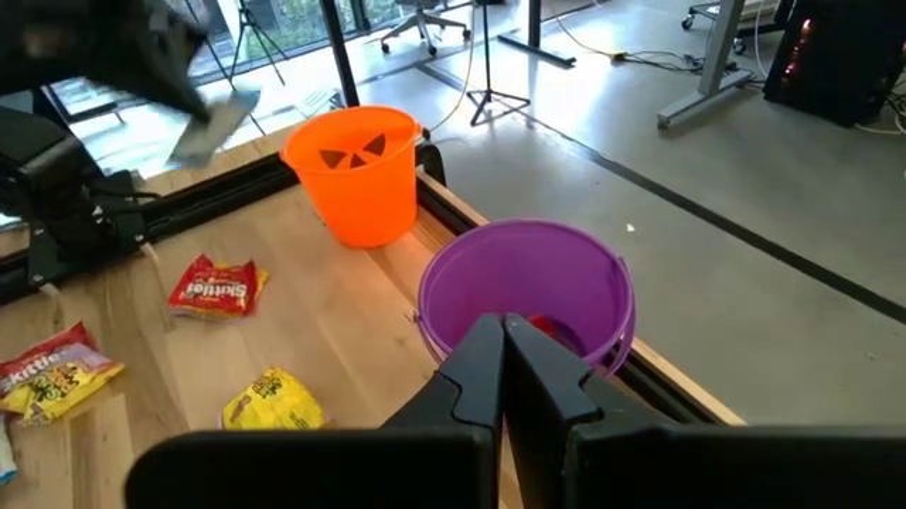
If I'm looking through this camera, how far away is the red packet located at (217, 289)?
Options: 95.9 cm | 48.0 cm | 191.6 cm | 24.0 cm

48.0 cm

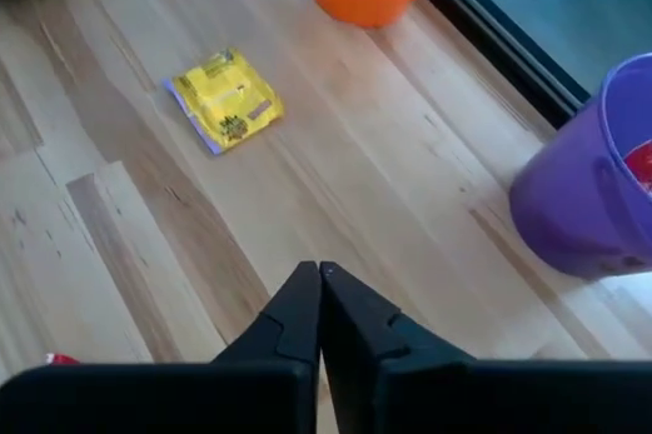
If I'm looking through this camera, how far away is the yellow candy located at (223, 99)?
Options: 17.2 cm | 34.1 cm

34.1 cm

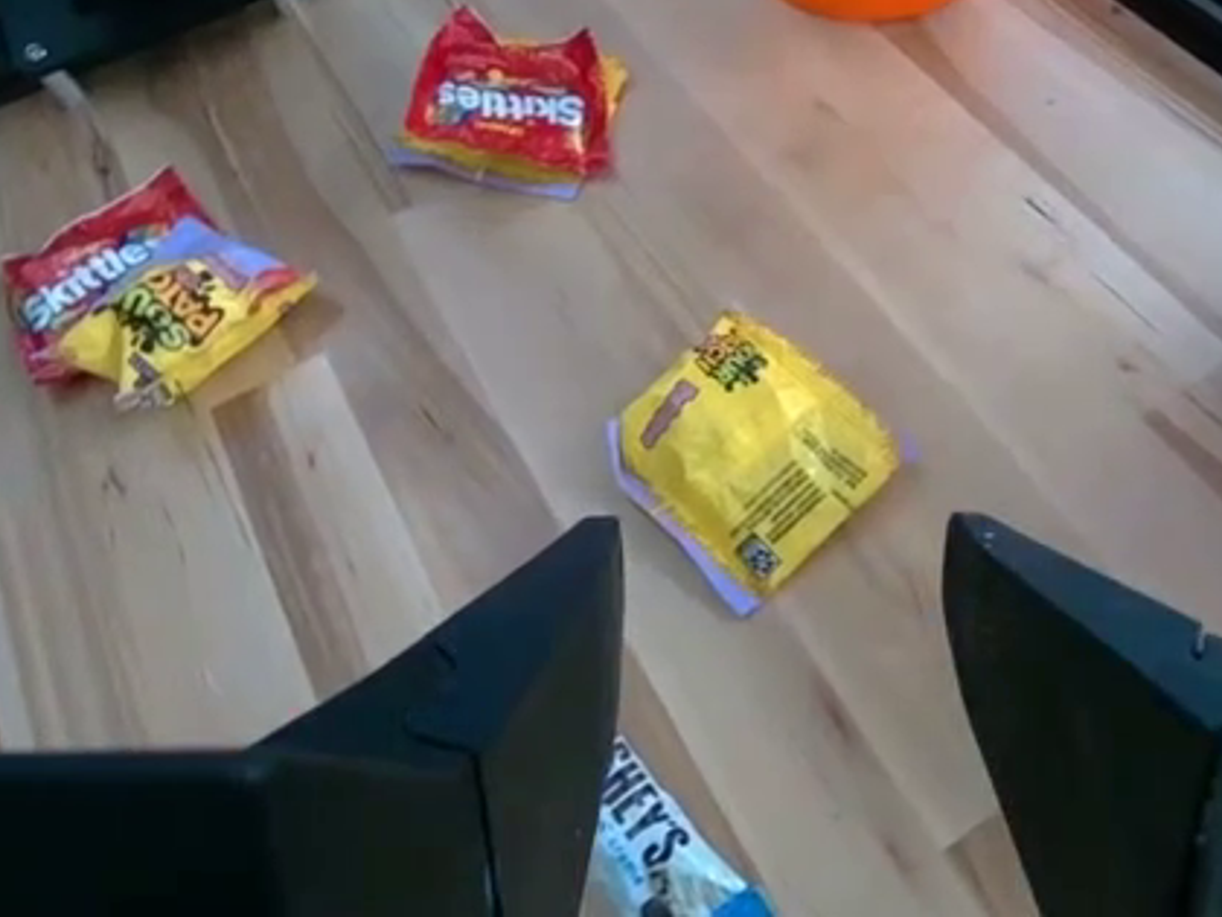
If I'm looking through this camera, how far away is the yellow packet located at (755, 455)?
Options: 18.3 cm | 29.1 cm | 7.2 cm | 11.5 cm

29.1 cm

